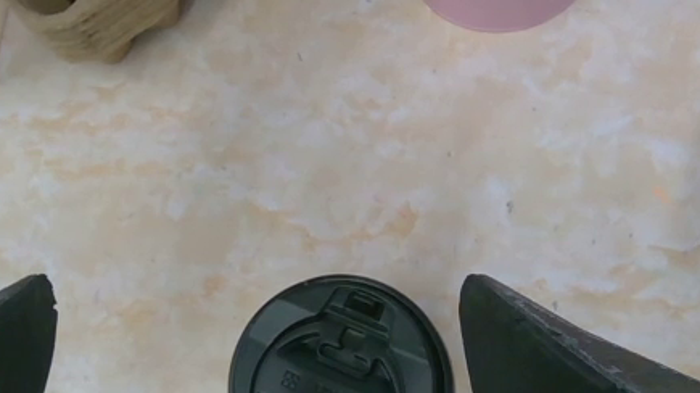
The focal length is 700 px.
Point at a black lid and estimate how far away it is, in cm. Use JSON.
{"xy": [338, 379], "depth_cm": 26.9}
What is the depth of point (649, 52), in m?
0.385
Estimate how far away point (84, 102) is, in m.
0.466
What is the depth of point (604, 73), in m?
0.387
